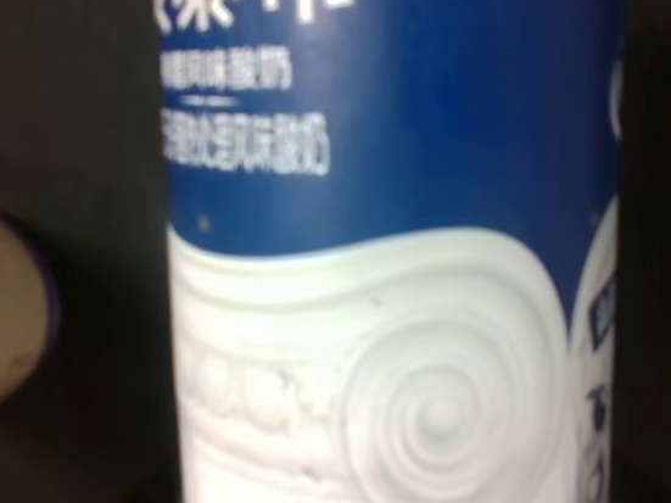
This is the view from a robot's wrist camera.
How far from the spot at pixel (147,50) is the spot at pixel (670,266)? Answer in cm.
Estimated: 17.4 centimeters.
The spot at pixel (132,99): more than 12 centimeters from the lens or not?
yes
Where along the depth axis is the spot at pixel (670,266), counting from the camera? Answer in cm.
22.2 centimeters, roughly.
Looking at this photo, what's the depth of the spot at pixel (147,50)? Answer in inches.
I'd estimate 9.2 inches.
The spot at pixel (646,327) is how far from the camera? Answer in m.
Estimated at 0.225 meters.
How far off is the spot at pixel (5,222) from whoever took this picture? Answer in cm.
The spot at pixel (5,222) sits about 23.1 centimeters away.
